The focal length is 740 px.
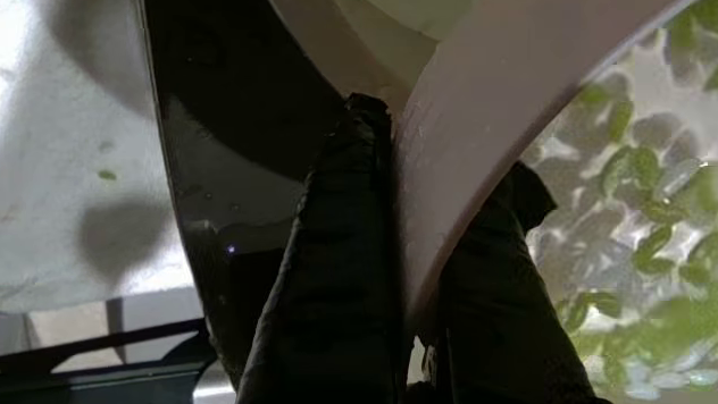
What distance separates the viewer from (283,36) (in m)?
0.166

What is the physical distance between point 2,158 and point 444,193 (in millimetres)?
292

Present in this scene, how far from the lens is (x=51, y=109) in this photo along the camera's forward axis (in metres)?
0.325

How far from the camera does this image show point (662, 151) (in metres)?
0.151

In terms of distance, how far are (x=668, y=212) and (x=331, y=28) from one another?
0.082m

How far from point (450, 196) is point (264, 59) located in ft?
0.276

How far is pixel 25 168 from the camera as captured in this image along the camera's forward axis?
13.33 inches

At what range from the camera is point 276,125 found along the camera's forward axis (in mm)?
180

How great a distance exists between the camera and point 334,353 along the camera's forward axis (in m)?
0.086

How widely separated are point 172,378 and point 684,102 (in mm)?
338

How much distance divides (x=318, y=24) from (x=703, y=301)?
0.349 feet

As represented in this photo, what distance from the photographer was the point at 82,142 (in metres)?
0.339

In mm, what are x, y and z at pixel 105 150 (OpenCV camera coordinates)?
(-121, -25, 345)

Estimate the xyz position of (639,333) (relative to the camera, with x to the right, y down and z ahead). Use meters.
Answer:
(0.063, 0.030, 0.170)

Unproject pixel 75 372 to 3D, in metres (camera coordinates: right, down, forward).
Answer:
(-0.157, 0.094, 0.402)

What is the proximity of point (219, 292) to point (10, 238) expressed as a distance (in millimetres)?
221

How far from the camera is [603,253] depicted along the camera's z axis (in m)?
0.160

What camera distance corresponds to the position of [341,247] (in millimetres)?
102

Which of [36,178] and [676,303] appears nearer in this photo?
[676,303]

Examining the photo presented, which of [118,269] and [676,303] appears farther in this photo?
[118,269]
